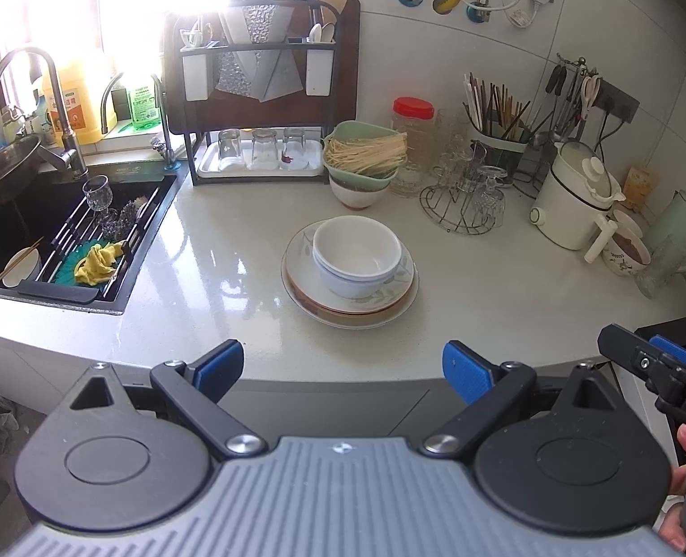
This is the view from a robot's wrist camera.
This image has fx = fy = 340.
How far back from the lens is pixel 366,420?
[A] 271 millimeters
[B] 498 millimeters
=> [B]
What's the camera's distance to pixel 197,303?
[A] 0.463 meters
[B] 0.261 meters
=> [A]
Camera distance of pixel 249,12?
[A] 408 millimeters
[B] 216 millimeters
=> [A]
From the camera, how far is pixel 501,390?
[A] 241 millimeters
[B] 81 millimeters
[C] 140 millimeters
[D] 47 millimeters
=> [B]
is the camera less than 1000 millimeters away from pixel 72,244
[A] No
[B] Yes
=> [B]
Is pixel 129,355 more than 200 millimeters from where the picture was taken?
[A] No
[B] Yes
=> [B]
